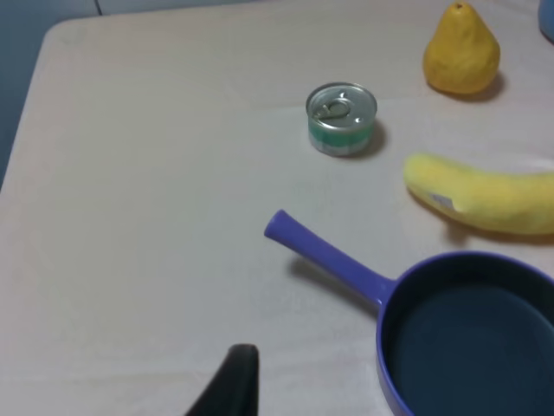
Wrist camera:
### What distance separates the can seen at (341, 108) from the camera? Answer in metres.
0.478 m.

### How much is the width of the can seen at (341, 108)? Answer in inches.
2.3 in.

